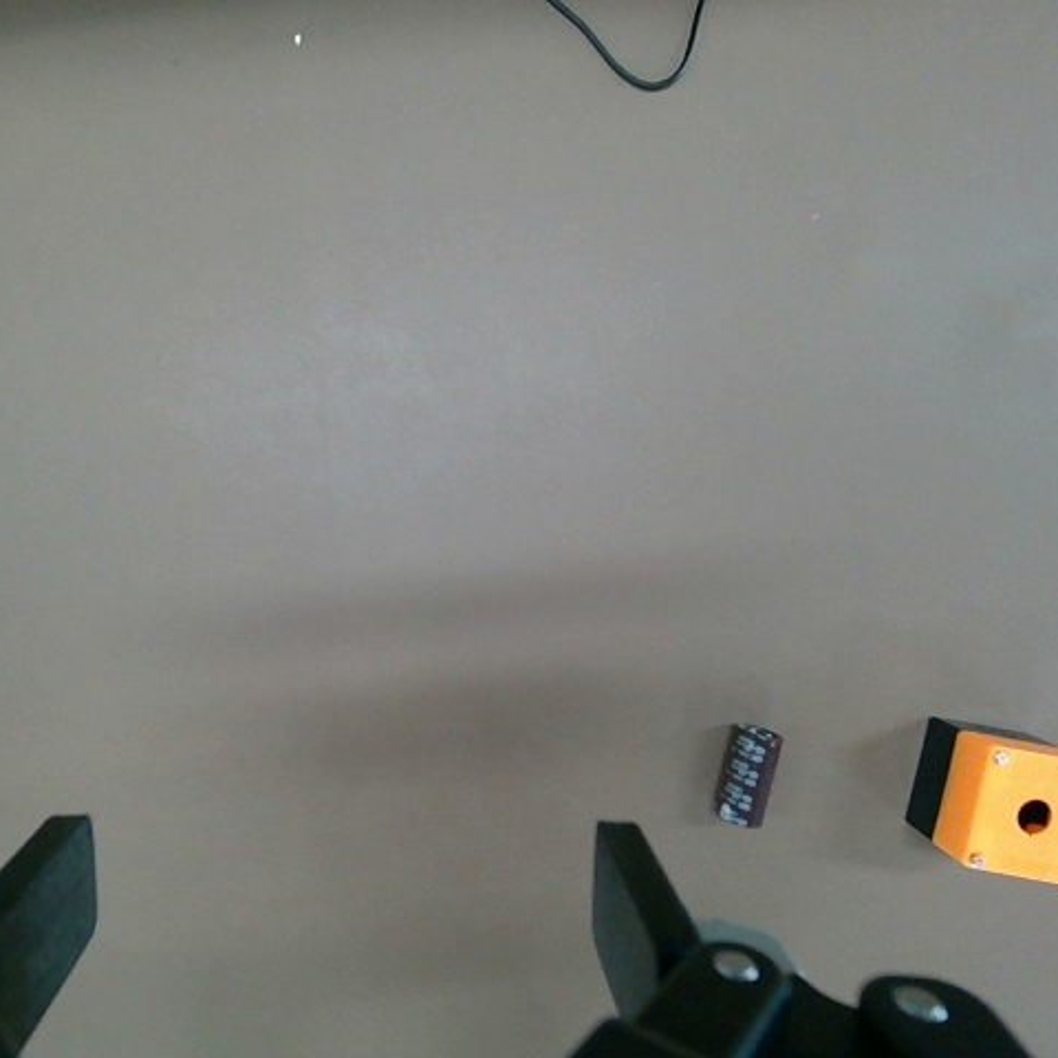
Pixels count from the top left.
If the camera pans steadily, which direction, left or right, makes the capacitor drop out of view soonest?
Answer: left
Suppose the image is mirrored so that its left and right trade places. Is the capacitor then on the left or right side?
Answer: left
